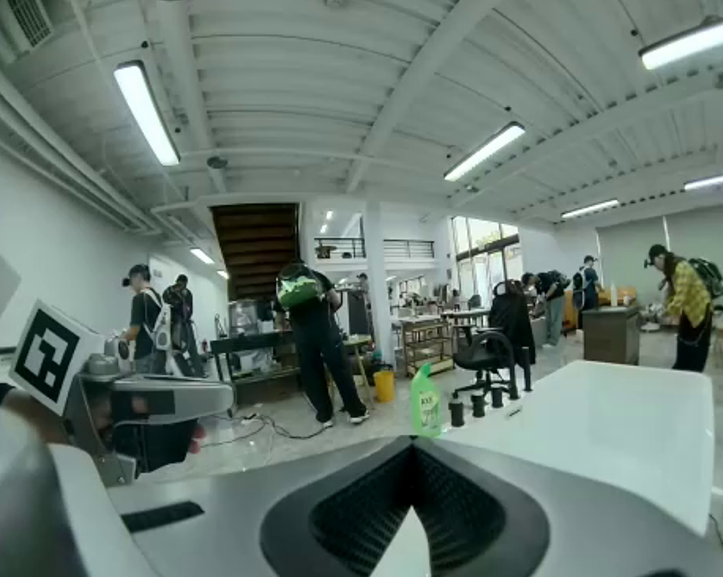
(1) Could you work out the distance between the surface at (499, 396) and the surface at (351, 167)? (in cm) No need to be exact.
Solution: 319 cm
(2) What is the depth value of the surface at (417, 153)? (in cm) No need to be exact.
Solution: 285 cm
(3) How far does the surface at (486, 155) lie from the point of view of this shot? (in cm) No need to be exact.
Solution: 224 cm
(4) Does the camera see the surface at (499, 396) from a shorter distance than the surface at (314, 167)?
Solution: Yes
(5) What's the distance to the surface at (272, 189) from the camera position? (in cm) No need to be exact.
Solution: 316 cm
(6) For the surface at (351, 167) and the surface at (490, 119), how much farther from the camera is the first? (in cm) No need to be exact.
Solution: 103 cm
(7) Could you tell me how far apart the surface at (486, 155) and the surface at (272, 189) really are? (in cm) No need to be exact.
Solution: 267 cm
